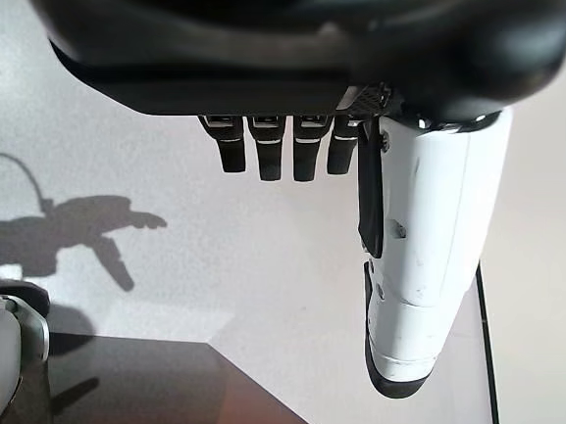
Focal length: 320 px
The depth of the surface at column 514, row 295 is 1.4 metres.
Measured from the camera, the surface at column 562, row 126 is 1.3 metres away.
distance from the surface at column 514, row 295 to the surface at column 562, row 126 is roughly 0.8 metres
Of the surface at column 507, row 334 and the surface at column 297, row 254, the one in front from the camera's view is the surface at column 297, row 254.
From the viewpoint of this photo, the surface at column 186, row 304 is 0.6 metres away.
